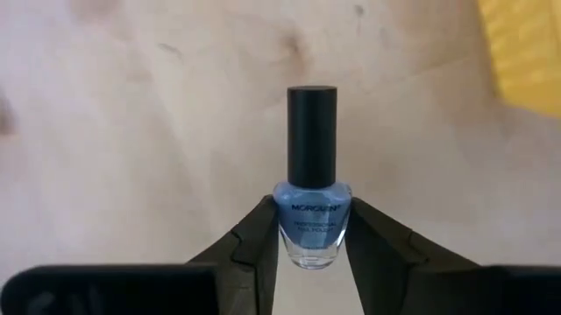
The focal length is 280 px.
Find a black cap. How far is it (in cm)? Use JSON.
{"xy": [312, 131], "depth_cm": 8.8}
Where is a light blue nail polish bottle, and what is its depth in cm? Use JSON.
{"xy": [312, 206], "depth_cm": 9.1}
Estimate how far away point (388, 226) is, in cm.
7.7
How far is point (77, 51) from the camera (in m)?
0.152
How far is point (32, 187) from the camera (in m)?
0.167
